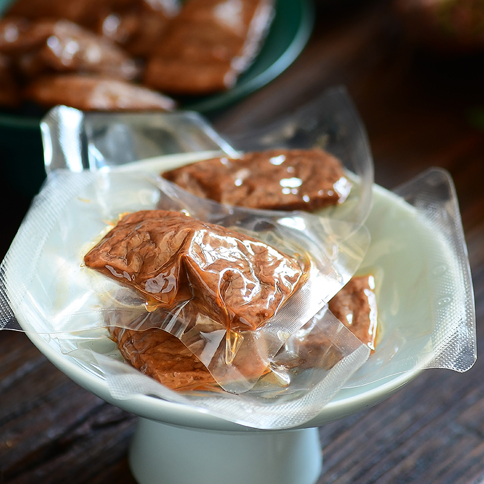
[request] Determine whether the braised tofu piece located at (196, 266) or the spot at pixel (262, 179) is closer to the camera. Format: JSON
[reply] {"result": "braised tofu piece located at (196, 266)"}
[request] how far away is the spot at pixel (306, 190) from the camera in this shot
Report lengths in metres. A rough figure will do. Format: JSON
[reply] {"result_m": 0.30}
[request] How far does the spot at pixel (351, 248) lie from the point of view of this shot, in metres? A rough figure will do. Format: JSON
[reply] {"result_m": 0.29}
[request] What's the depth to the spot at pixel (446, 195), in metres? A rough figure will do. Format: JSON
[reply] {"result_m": 0.30}
